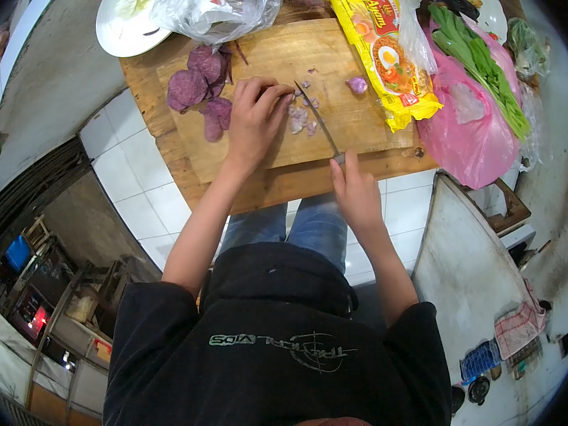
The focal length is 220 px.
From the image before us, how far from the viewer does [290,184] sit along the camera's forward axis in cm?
42.3

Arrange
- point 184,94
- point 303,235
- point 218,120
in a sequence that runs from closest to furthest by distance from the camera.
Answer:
point 184,94
point 218,120
point 303,235

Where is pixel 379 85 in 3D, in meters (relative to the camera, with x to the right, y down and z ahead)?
(0.134, -0.175, 0.244)

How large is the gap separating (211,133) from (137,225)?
159.2 cm

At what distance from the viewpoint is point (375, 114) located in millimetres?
306

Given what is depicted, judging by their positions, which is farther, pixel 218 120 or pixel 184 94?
pixel 218 120

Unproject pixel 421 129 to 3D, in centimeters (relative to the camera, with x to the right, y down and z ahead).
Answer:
(25.9, -15.4, 32.6)

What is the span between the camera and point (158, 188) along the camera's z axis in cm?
135.3

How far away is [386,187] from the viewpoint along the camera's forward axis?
1255 millimetres

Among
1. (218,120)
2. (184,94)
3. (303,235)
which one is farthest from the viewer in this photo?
(303,235)

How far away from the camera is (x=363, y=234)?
1.069 ft

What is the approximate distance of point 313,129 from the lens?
323mm

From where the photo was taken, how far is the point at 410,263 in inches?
67.02

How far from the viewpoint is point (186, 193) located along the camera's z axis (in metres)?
0.437

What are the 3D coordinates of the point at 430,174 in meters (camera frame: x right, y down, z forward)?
(1.028, -0.267, 1.254)

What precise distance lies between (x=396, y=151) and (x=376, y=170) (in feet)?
0.191

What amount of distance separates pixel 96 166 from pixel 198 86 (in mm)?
1443

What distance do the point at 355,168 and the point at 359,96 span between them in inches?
4.51

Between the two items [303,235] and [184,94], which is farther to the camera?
[303,235]

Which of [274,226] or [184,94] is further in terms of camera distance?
[274,226]

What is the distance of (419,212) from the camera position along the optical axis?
4.636 ft

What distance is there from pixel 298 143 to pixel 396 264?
0.260 metres

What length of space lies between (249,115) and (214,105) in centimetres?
7.8
